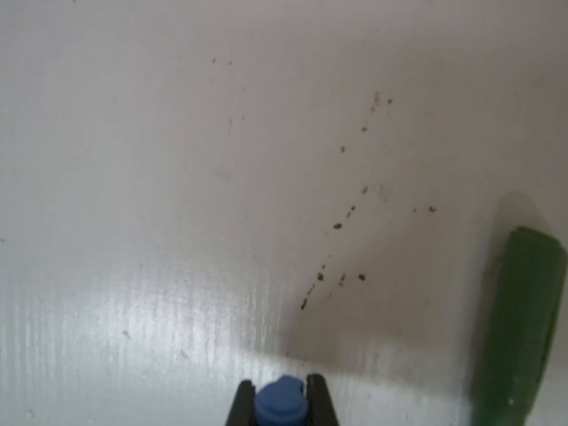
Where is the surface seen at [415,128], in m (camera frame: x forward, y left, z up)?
(0.095, -0.037, 0.022)

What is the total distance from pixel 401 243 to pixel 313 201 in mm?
28

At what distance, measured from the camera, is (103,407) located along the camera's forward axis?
121mm

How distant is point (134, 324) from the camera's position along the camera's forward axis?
0.373 ft

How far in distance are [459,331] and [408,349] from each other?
16 millimetres

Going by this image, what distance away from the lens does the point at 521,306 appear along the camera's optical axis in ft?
0.30

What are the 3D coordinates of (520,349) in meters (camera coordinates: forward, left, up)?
(0.093, -0.064, -0.034)

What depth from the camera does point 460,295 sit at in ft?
0.34

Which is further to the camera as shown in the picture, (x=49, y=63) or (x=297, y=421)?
(x=49, y=63)

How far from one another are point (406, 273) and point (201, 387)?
7.7 centimetres

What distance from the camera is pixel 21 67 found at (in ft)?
0.33

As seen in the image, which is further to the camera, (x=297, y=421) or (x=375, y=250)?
(x=375, y=250)

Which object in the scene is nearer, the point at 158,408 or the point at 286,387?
the point at 286,387

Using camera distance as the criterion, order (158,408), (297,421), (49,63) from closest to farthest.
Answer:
(297,421)
(49,63)
(158,408)

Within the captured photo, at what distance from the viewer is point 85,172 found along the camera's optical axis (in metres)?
0.10

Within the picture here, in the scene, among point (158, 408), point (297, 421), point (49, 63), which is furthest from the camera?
point (158, 408)

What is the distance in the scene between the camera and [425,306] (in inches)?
4.12

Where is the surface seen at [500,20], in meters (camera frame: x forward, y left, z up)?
(0.088, -0.056, 0.047)

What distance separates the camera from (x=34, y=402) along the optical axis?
12.3 centimetres

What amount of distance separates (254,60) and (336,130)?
30 millimetres

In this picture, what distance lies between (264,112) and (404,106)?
39mm

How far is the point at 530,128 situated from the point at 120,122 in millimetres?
116

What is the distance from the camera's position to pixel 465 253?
100mm
